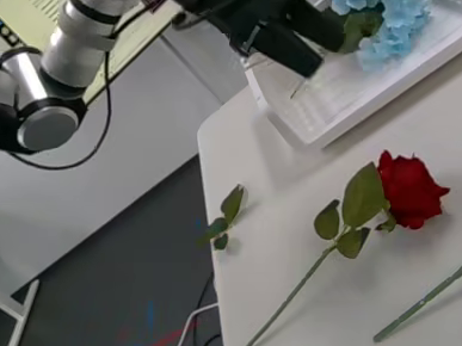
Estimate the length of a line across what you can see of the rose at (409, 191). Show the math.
Real size: about 8.1 cm
Edges: (379, 161), (434, 216)
Size in pixels = sqrt((434 - 379)^2 + (216 - 161)^2) = 78 px
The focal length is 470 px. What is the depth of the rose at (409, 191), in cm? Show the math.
Distance from the camera = focal length * real size / size in pixels = 470 * 8.1 / 78 = 48.8 cm
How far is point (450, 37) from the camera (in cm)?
64.2
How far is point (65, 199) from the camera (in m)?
2.994
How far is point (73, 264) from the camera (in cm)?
305.0
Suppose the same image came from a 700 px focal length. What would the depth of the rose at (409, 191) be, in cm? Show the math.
Distance from the camera = focal length * real size / size in pixels = 700 * 8.1 / 78 = 72.7 cm
